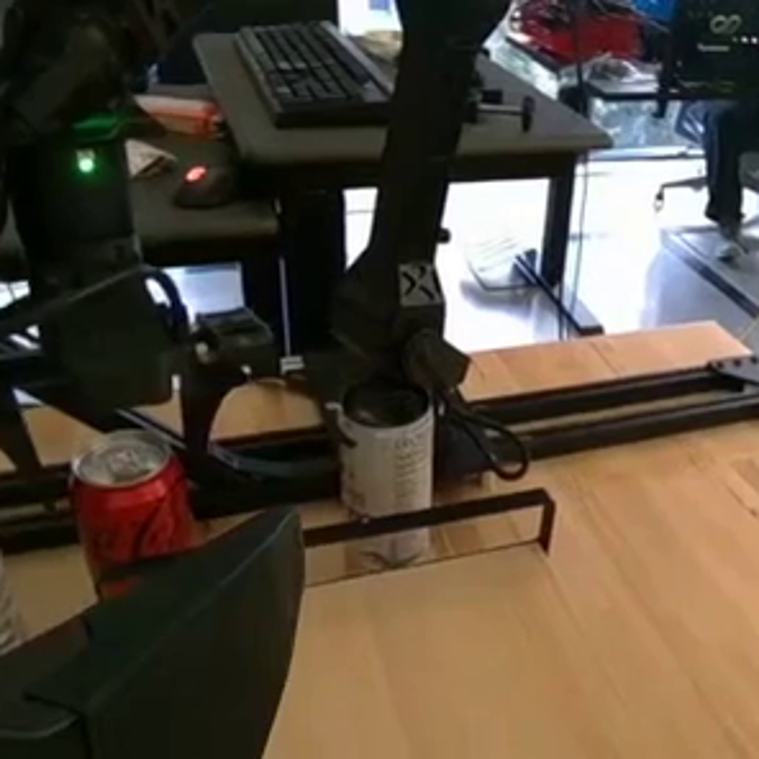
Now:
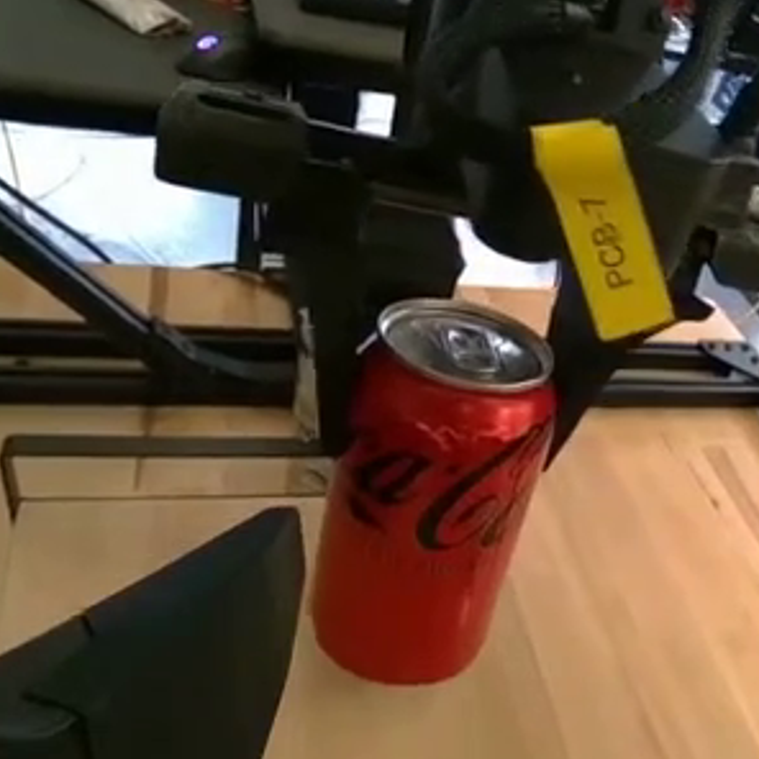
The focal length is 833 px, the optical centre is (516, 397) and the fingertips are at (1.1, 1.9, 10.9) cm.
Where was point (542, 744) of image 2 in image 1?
out of view
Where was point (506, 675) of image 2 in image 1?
[590, 708]
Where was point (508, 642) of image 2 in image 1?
[585, 677]
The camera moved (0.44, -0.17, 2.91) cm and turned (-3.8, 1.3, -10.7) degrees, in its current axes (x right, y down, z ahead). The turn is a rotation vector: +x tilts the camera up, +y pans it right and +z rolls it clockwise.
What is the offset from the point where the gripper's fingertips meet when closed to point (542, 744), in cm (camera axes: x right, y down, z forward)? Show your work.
Match in image 1: out of view, so can't triangulate
Depth by eye ≈ 30.2 cm
Right of the camera = (x − centre x) × depth / focal length = (542 − 516) × 30.2 / 833 = 0.9 cm
Down from the camera = (y − centre y) × depth / focal length = (744 − 397) × 30.2 / 833 = 12.6 cm
Offset = (right, down, depth) − fingertips = (0.9, 12.6, 30.2) − (1.1, 1.9, 10.9) = (-0.2, 10.7, 19.3) cm
Would the fingertips close on that exact spot? no
